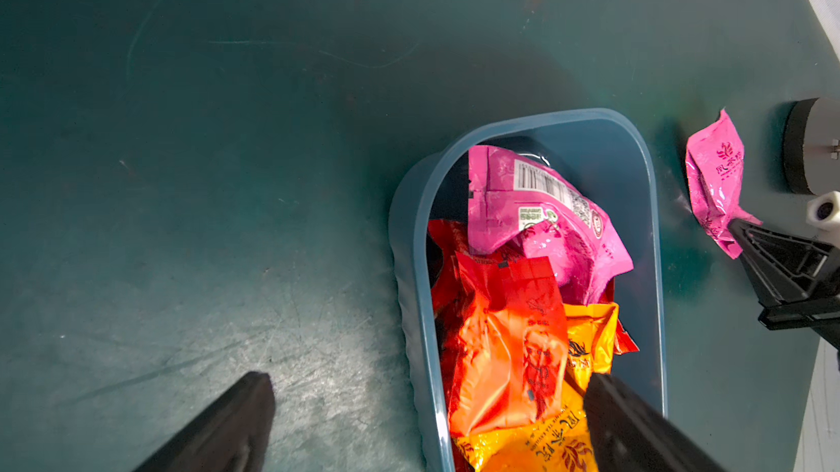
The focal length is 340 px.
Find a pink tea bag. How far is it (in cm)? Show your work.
Pixel: (715, 150)
Edge pixels: (706, 128), (736, 258)
Apparent span = sqrt((736 - 706)**2 + (258 - 128)**2) = 133 px
True span ~ 13.0 cm
Depth = focal length * true span / apparent span = 340 * 13.0 / 133 = 33.2 cm
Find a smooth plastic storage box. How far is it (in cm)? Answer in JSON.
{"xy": [593, 145], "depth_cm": 21.1}
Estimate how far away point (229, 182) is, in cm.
16.3
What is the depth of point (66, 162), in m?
0.137
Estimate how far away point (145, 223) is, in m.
0.149
